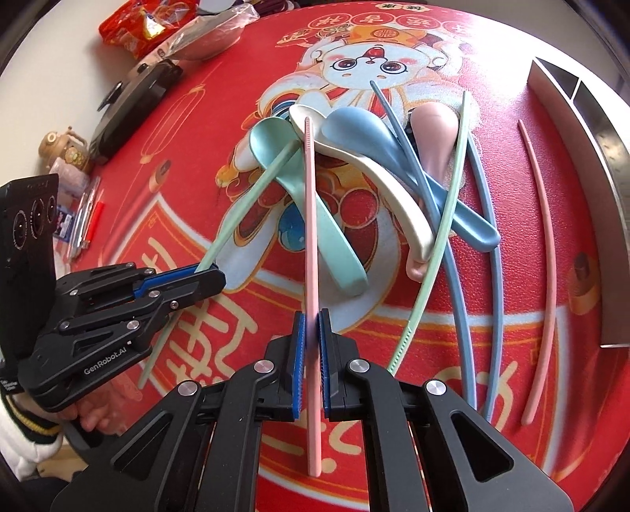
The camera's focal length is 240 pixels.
Q: I need to know: is the spot at 193,84 over 70 cm from the camera?
A: Nope.
Q: Quick one: depth of the spot at 178,79? In cm, please. No need to be exact.
A: Around 34 cm.
Q: What is the direct line distance between the spot at 292,390 and the spot at 255,246? In cm, please. No need to be exact.
A: Around 11 cm.
Q: The spot at 344,288 or the spot at 255,246: which one is nearer the camera?
A: The spot at 344,288.
Q: What depth would a depth sensor at the camera report for the spot at 292,390? In cm, please. No need to be exact.
A: Around 7 cm.
Q: Would you say the spot at 137,428 lies more than 2.3 cm from where the camera is?
A: Yep.
Q: How far away does the spot at 226,414 sit from the point where this was shot? In cm, please. No need to be exact.
A: Around 6 cm.
